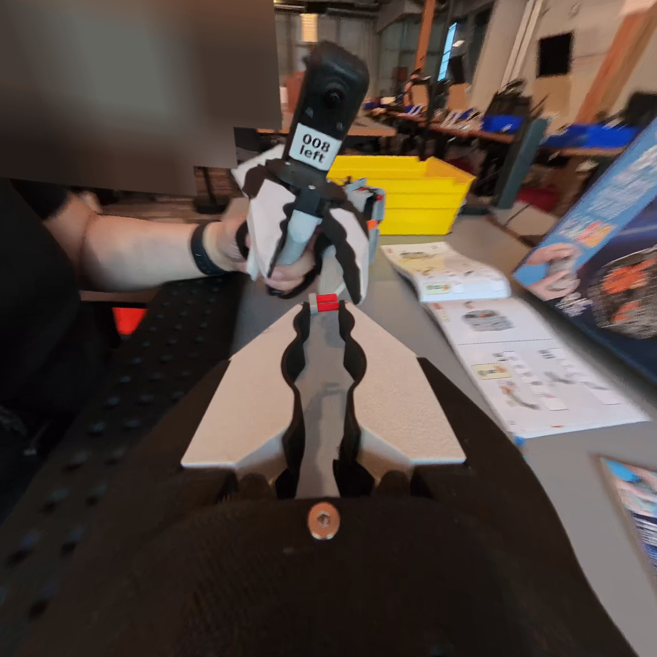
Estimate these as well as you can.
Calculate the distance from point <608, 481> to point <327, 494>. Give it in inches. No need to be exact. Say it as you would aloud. eight inches
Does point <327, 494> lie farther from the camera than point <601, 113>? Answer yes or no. no
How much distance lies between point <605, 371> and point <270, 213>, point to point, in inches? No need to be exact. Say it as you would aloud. fourteen inches
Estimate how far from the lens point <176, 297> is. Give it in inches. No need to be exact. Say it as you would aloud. twelve inches
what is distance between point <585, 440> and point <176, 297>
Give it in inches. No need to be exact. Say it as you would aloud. sixteen inches
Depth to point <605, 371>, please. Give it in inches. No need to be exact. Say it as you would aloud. eleven inches
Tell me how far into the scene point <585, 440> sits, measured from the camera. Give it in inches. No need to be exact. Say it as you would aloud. nine inches
